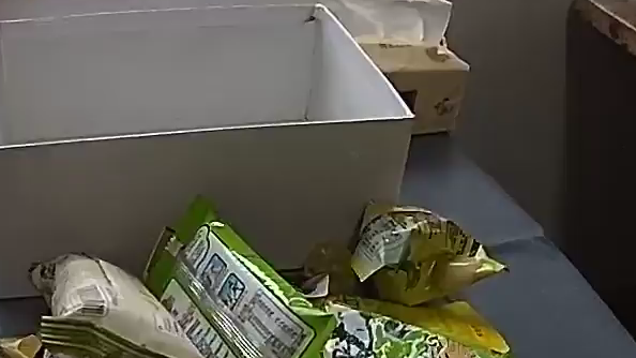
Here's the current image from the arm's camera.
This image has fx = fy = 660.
How wide is the green snack packet near (408, 252) from the gripper's point of view? Report lengths in centimeters. Use a full sentence. In reality, the green snack packet near (408, 252) is 5.8 cm wide.
How far is the green snack packet near (408, 252) from where the picture was taken? Report lengths in centimeters. Use a full sentence. As far as I can tell, the green snack packet near (408, 252) is 39.4 cm from the camera.
Which of these is closer to the viewer: the white box near (99, 155) or the green snack bag near (242, 315)? Use a full sentence. Comparing the white box near (99, 155) and the green snack bag near (242, 315), the smaller distance from the camera belongs to the green snack bag.
